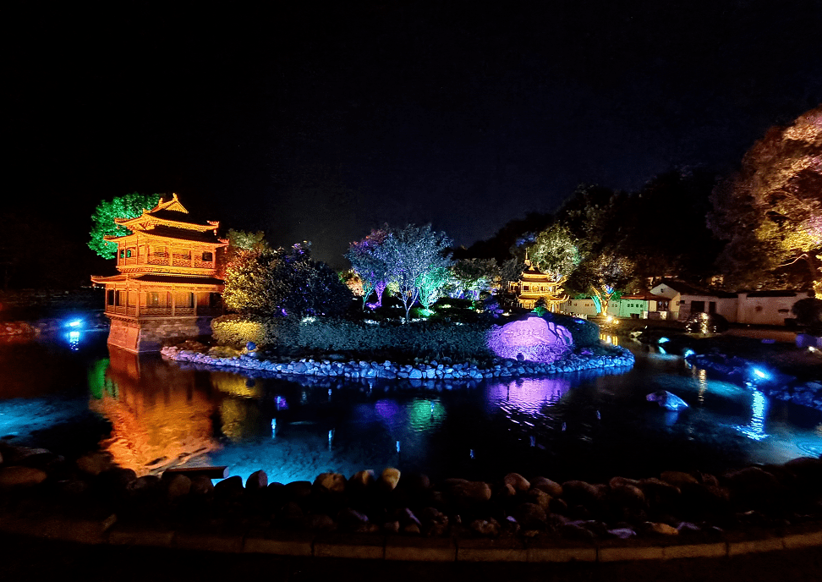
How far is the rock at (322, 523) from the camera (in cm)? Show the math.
Endpoints: (306, 522), (334, 523)
True size: about 32.8 cm
Size in the image = sqrt((334 - 306)^2 + (523 - 522)^2) = 28 px
Focal length: about 400 px
Distance from the camera = focal length * true size / size in the image = 400 * 32.8 / 28 = 468.6 cm
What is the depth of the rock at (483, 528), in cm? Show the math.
Endpoints: (470, 526), (500, 526)
True size: about 34.7 cm
Size in the image = 500 - 470 = 30 px
Distance from the camera = focal length * true size / size in the image = 400 * 34.7 / 30 = 462.7 cm
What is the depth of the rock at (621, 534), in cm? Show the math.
Endpoints: (607, 533), (636, 533)
True size: about 34.3 cm
Size in the image = 636 - 607 = 29 px
Distance from the camera = focal length * true size / size in the image = 400 * 34.3 / 29 = 473.1 cm
